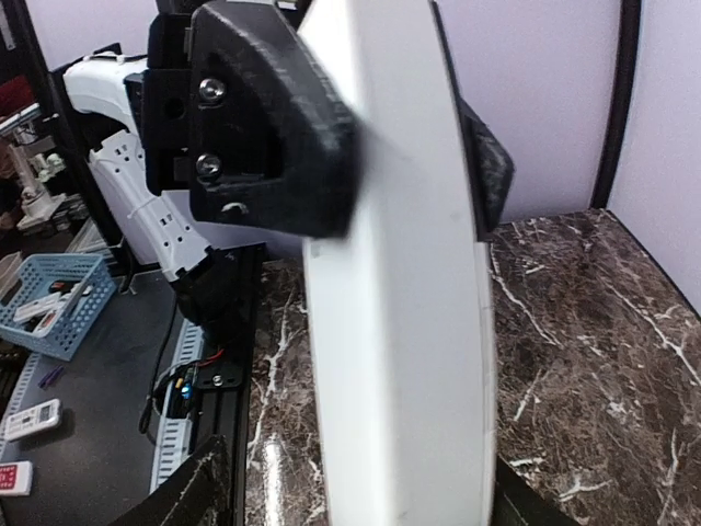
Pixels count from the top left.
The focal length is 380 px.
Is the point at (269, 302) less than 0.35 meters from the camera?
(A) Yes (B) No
B
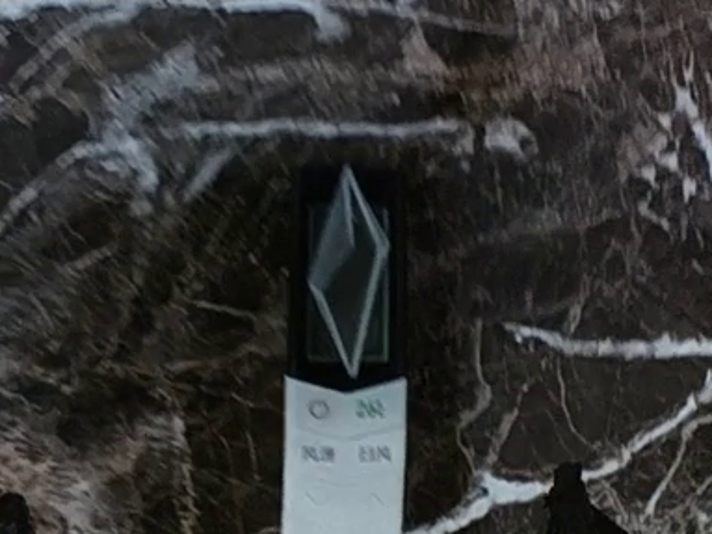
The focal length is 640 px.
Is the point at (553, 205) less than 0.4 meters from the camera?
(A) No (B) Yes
B
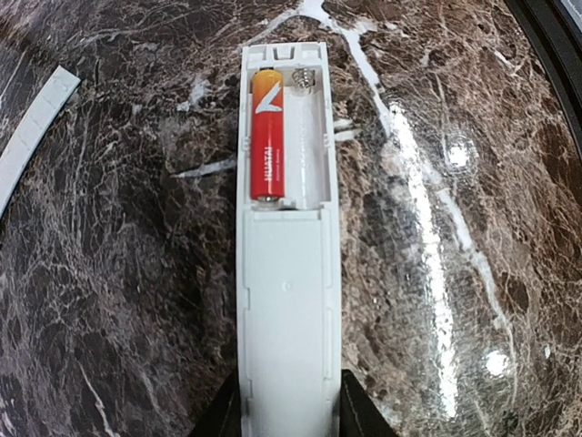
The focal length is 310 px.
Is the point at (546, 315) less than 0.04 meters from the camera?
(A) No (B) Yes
A
